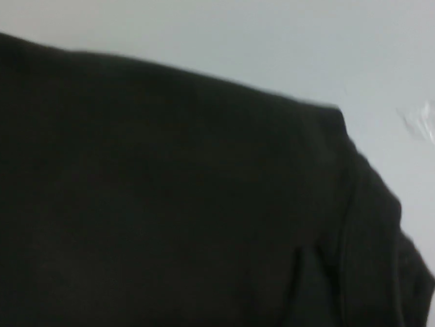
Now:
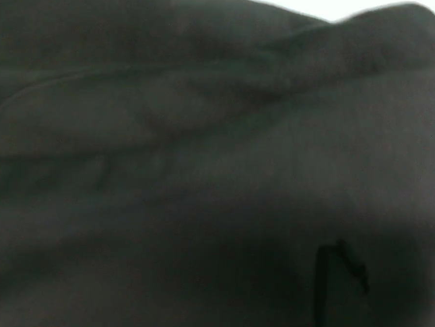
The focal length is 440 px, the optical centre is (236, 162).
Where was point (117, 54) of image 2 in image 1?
out of view
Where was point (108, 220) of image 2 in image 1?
out of view
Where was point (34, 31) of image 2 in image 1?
out of view
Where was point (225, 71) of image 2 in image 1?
out of view
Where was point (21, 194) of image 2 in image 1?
out of view
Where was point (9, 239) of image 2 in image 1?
out of view
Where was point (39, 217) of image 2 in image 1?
out of view
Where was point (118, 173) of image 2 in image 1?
out of view
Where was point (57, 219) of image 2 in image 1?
out of view
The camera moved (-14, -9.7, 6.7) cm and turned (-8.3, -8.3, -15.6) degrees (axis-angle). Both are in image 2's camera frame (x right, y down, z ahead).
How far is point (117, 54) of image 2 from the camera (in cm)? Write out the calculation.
Same point in image 1: out of view, so can't triangulate
Estimated depth ≈ 17.7 cm
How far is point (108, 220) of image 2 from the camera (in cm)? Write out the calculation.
Same point in image 1: out of view, so can't triangulate
Estimated depth ≈ 15.8 cm
